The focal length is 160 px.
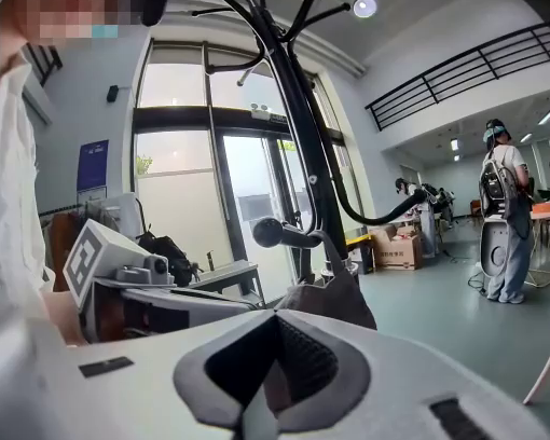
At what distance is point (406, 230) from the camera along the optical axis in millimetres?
2252

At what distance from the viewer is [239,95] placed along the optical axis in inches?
83.83

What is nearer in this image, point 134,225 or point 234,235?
point 134,225

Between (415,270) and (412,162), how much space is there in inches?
171.16

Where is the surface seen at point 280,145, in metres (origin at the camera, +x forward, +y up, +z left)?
(2.271, 1.089, -0.086)

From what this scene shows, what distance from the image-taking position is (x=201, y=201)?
1717 millimetres

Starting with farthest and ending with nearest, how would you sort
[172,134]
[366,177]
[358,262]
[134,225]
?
[366,177] > [358,262] > [172,134] > [134,225]

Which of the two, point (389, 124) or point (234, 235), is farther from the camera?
point (389, 124)

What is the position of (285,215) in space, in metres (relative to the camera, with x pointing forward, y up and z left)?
(2.142, 0.065, -0.135)

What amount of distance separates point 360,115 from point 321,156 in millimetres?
4194

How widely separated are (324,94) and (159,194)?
3.79 meters

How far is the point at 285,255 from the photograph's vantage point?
2107 mm

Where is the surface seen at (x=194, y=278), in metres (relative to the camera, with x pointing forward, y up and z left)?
(1.142, -0.451, 0.627)

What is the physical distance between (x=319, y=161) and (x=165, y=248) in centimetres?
118.8

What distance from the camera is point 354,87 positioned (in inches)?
132.87

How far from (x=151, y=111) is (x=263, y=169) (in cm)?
158.2

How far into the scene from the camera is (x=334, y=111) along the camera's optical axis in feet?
9.99

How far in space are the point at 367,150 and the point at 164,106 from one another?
3.50 meters

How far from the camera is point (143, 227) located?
40.67 inches

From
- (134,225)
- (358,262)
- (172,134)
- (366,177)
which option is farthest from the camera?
(366,177)

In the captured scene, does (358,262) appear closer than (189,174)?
No

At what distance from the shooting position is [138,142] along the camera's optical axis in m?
1.45

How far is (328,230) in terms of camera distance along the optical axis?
20.2 centimetres
